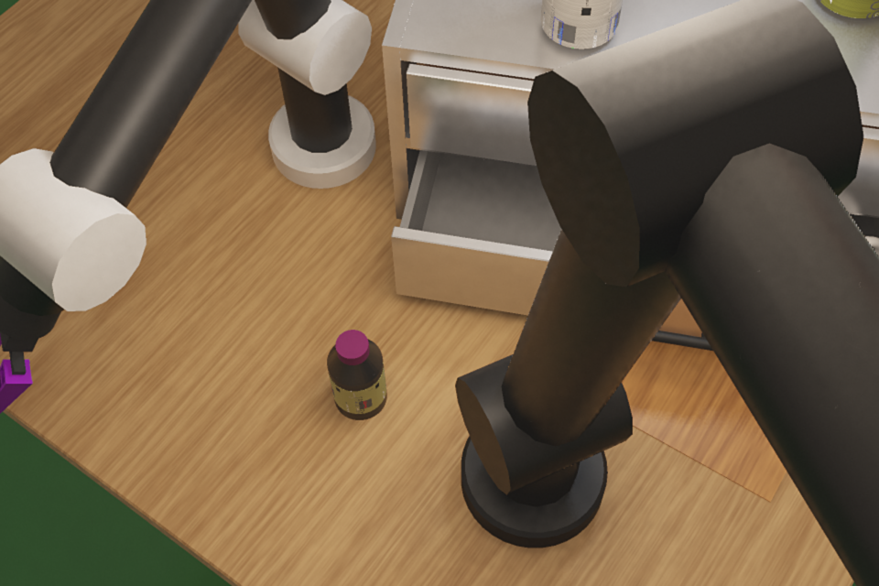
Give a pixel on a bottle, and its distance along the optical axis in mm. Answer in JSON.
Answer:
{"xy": [357, 375], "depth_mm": 1040}

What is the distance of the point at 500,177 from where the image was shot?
4.047ft

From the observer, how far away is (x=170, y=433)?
110.4 centimetres

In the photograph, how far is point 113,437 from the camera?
110.2 centimetres

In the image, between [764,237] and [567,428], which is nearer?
[764,237]

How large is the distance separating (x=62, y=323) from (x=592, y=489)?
0.564 m

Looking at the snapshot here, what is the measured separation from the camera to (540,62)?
3.248 feet

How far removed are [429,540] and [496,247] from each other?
278mm

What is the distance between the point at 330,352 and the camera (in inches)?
41.59

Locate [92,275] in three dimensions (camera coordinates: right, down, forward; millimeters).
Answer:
(-265, -14, 869)

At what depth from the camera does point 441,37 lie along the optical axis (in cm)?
100.7

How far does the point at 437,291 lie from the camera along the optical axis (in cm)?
114.0

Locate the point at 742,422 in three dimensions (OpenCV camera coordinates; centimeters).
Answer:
(29.3, 12.5, 109.9)

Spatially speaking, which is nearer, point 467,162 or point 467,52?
point 467,52

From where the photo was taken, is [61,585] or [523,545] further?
[61,585]

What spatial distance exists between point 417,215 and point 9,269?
0.415 metres

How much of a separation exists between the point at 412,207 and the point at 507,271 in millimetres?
115

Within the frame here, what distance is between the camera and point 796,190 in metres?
0.467
